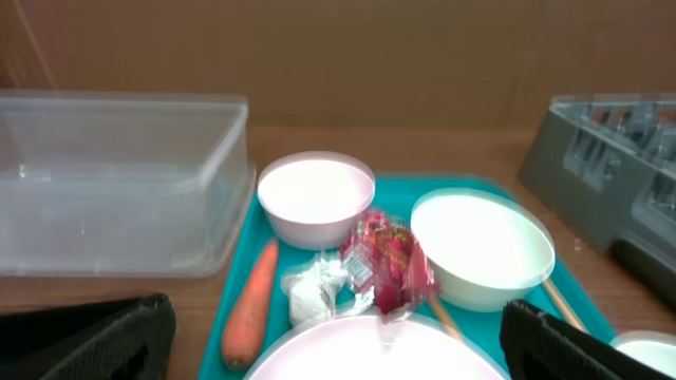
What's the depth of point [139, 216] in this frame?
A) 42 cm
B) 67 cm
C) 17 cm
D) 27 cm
D)
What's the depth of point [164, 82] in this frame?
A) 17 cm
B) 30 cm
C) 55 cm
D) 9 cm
C)
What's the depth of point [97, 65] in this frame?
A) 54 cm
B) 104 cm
A)
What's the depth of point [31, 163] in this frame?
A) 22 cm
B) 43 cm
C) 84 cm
B)
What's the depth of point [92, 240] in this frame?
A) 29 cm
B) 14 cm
A)
